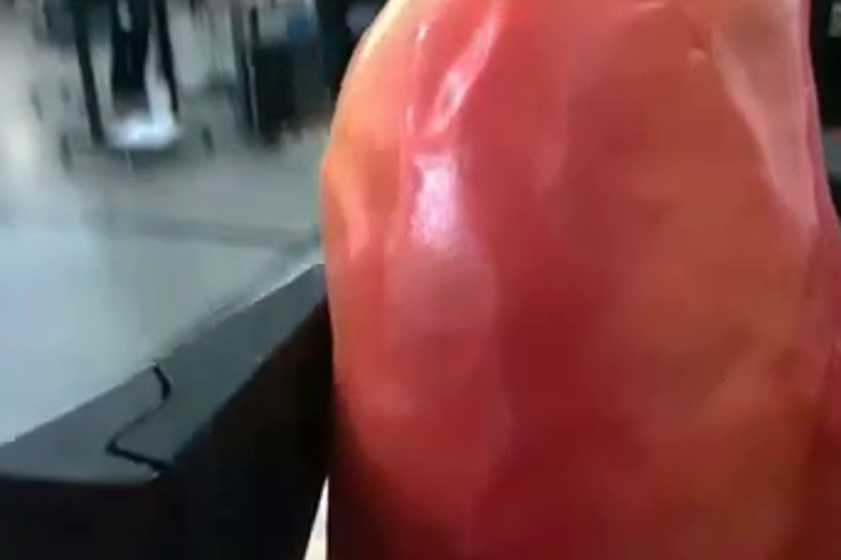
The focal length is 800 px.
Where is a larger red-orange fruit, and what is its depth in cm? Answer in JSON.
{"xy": [600, 440], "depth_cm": 7.2}
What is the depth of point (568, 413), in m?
0.07
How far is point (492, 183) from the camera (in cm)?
7.5
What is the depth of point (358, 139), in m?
0.09
